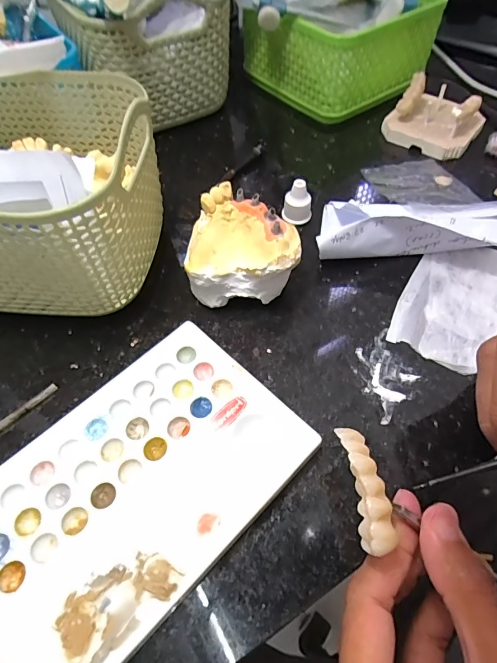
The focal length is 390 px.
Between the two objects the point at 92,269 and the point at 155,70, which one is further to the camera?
the point at 155,70

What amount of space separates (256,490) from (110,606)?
0.067 metres

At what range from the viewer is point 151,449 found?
0.583 feet

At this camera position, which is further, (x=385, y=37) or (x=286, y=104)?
(x=286, y=104)

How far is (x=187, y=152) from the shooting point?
32.1cm

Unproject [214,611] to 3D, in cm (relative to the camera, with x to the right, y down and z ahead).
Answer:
(-1.3, 10.8, 15.3)

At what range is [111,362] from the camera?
21.4cm

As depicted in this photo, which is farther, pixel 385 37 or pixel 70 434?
pixel 385 37

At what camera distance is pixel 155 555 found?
154 mm

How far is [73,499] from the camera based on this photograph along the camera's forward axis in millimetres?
166

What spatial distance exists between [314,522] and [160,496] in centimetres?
6.7

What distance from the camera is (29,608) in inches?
5.72

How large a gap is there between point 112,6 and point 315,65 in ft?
0.496

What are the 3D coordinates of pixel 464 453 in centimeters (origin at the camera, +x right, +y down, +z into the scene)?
(10.0, 5.7, 18.3)

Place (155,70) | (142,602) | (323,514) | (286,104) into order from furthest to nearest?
(286,104) > (155,70) > (323,514) > (142,602)

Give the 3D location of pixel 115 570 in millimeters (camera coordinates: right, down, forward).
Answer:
(-51, 92, 152)

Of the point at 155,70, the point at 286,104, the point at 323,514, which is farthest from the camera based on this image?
the point at 286,104

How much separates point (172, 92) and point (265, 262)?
19.5 centimetres

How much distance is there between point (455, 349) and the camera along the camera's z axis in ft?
0.702

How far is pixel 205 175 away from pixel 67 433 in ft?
0.695

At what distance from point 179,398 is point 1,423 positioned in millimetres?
88

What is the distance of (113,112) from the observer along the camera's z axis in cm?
23.0

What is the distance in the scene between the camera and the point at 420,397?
0.656 feet
